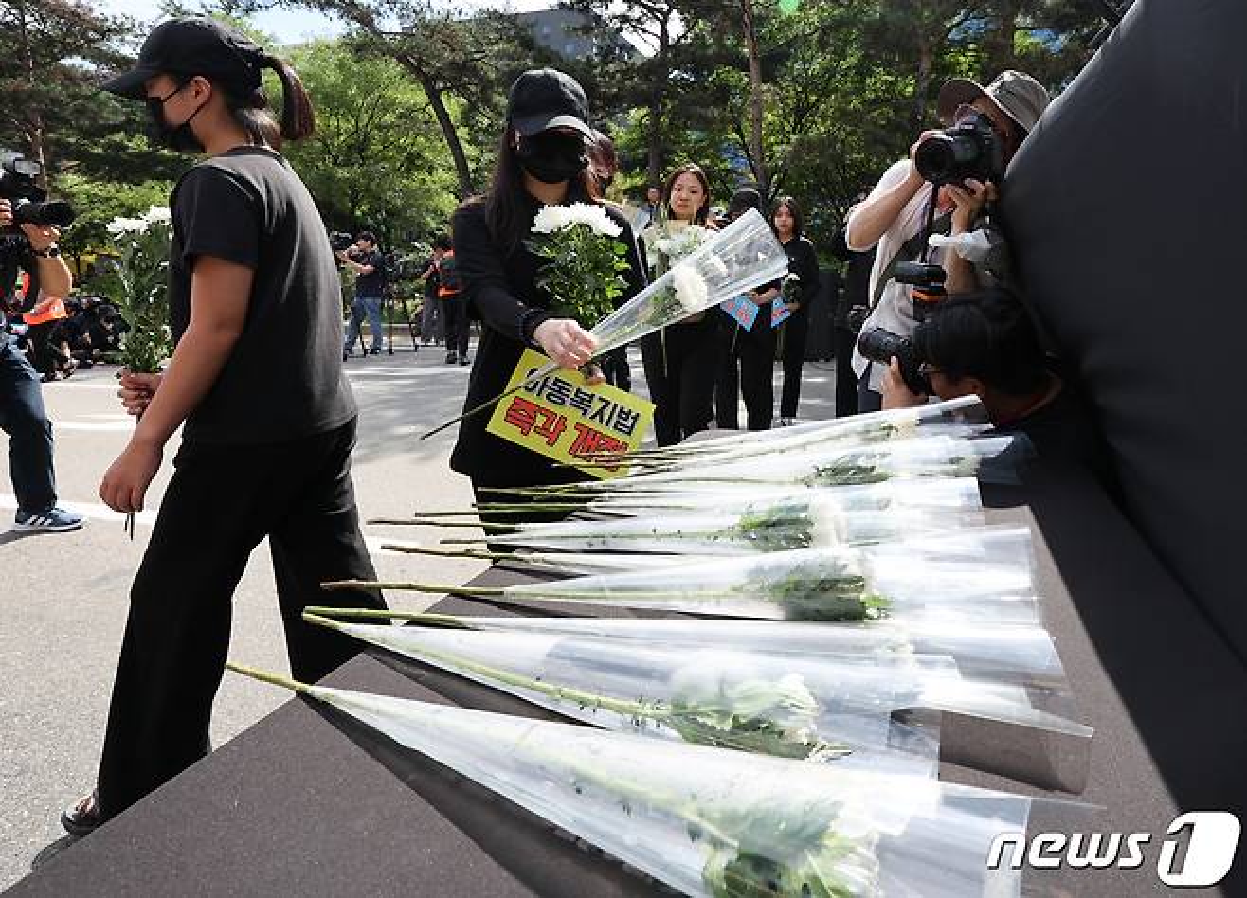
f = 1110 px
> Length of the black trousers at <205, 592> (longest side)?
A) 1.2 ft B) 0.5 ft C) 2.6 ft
C
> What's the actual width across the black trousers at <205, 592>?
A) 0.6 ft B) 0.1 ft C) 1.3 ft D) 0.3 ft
C
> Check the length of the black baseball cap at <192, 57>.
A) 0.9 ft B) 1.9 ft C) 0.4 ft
A
